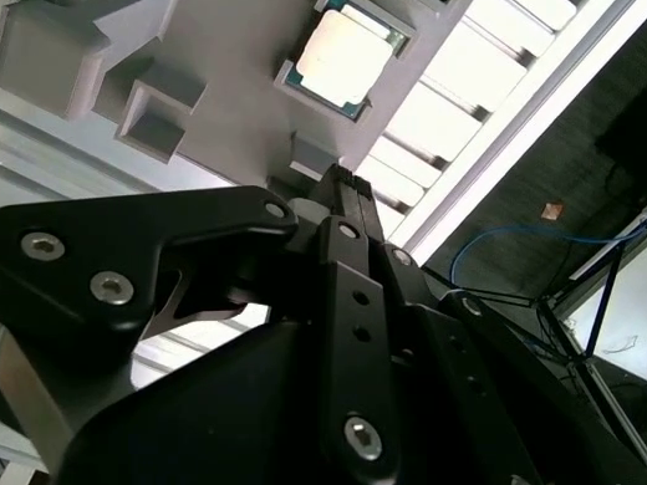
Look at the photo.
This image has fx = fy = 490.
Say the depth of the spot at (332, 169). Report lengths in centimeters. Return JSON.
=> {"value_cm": 17.0}
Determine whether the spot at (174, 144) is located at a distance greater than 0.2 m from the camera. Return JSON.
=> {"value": true}
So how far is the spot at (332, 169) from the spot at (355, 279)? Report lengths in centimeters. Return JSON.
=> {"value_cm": 7.6}
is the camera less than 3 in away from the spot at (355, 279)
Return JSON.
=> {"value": false}
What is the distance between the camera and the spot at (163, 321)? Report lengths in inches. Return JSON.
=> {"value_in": 4.1}
